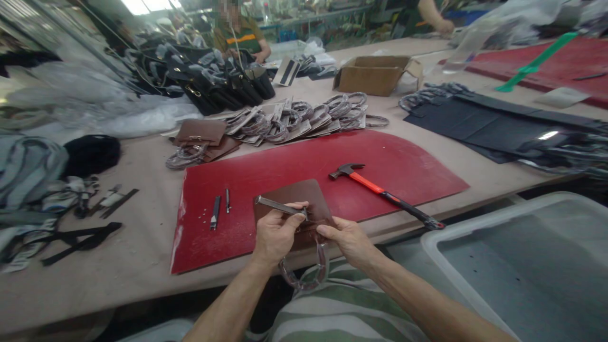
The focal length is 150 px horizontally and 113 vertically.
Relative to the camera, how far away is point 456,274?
31.8 cm

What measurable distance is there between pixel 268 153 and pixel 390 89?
0.689 meters

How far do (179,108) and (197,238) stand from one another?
31.97 inches

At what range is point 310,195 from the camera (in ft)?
1.130

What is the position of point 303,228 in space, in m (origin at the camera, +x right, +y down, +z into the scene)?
(0.013, 0.154, 0.303)

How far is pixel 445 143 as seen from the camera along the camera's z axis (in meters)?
0.481

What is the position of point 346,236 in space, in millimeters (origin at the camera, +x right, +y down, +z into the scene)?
(85, 148, 258)

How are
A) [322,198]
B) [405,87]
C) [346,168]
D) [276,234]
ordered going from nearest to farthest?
1. [276,234]
2. [322,198]
3. [346,168]
4. [405,87]

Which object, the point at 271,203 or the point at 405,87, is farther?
the point at 405,87

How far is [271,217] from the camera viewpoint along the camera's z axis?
0.861 ft

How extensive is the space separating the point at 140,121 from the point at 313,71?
107.5 centimetres

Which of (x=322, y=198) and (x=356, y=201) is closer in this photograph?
(x=322, y=198)

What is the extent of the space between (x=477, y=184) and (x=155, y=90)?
1397mm

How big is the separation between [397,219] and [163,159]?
0.816 m

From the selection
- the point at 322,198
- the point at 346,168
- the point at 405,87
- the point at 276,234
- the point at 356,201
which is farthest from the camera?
the point at 405,87

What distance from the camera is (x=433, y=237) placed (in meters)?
0.361

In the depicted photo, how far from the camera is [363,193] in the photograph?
1.277ft

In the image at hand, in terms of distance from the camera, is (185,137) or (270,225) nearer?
(270,225)

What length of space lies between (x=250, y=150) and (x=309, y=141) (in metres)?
0.229

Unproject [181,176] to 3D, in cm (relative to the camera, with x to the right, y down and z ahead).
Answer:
(-39.9, 2.4, 52.0)

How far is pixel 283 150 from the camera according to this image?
0.532 m

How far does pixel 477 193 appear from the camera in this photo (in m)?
0.375

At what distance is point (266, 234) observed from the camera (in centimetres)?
24.8
